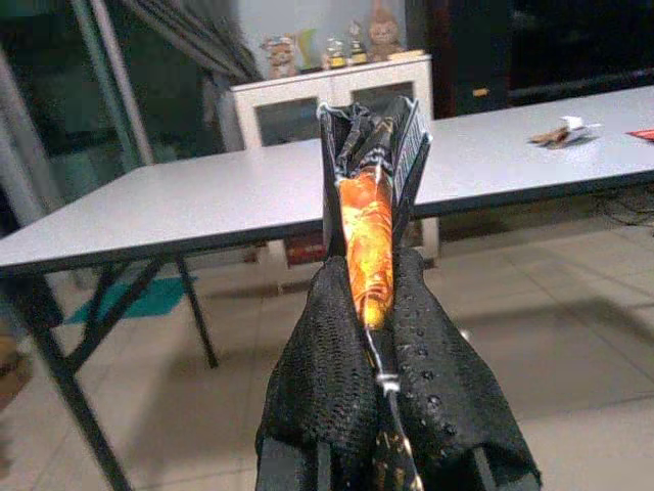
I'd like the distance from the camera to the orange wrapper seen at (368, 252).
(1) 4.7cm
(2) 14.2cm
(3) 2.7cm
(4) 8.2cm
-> (4) 8.2cm
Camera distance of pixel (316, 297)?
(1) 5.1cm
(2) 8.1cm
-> (2) 8.1cm
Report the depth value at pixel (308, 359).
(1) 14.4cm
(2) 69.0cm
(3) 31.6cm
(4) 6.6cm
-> (4) 6.6cm
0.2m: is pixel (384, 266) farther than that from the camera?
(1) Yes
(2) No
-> (2) No
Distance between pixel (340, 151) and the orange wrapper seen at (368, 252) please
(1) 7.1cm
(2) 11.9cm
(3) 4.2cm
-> (3) 4.2cm
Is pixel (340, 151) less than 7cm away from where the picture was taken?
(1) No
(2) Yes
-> (1) No
